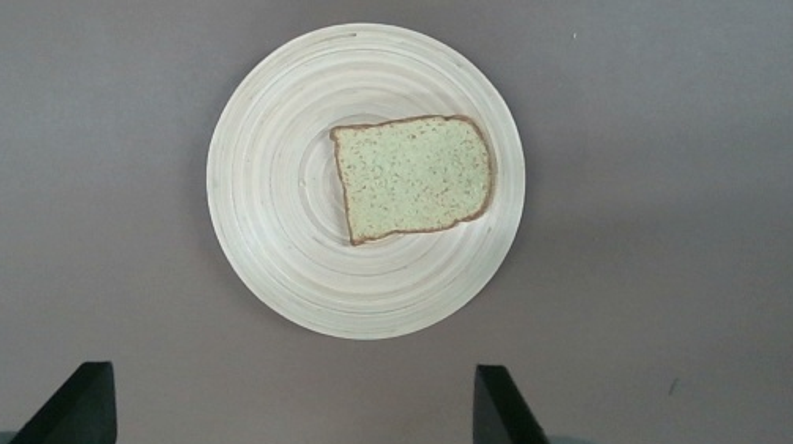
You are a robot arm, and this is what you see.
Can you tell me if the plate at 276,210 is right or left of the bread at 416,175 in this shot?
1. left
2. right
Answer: 1
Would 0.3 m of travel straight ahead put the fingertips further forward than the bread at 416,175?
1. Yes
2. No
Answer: 2
